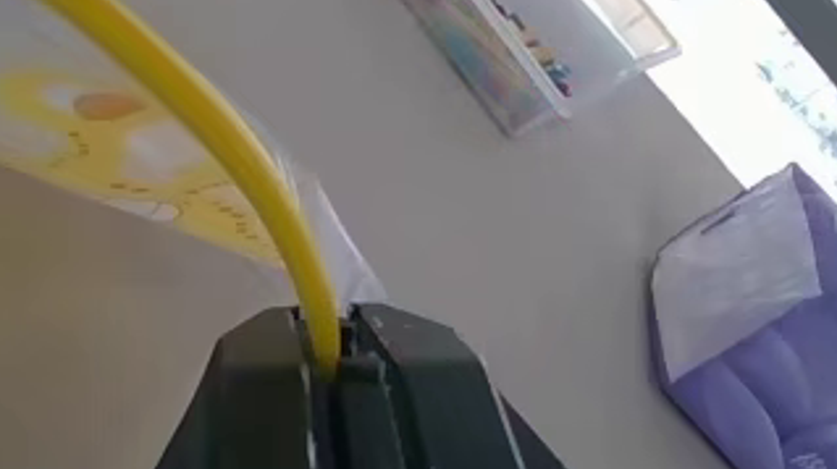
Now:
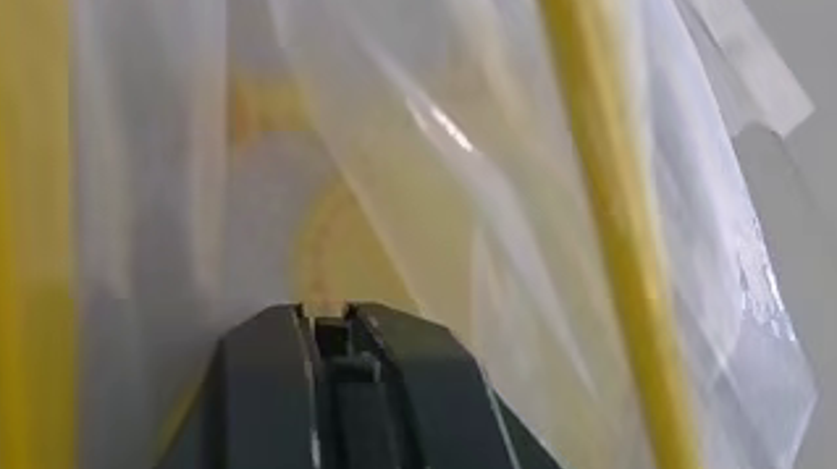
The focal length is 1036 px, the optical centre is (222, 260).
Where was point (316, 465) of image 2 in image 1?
on the gripper
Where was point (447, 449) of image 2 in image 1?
on the gripper
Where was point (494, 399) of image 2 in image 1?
on the gripper
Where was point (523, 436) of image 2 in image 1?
on the gripper
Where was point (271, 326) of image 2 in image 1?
on the gripper
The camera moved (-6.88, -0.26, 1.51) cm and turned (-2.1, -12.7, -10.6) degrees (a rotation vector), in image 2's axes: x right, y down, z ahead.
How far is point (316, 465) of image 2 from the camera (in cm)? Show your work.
Match in image 1: it moves with the camera, so can't triangulate
Depth by eye: about 6.5 cm
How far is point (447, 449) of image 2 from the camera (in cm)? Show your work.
Match in image 1: it moves with the camera, so can't triangulate
Depth by eye: about 6.7 cm
